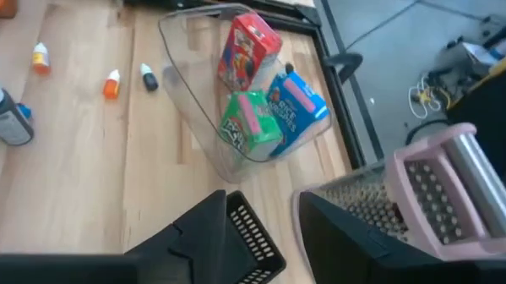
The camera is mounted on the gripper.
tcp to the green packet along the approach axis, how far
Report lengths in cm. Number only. 21
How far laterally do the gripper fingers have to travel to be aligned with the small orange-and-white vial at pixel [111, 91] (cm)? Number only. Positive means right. -21
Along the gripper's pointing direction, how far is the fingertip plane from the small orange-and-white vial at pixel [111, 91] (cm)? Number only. 31
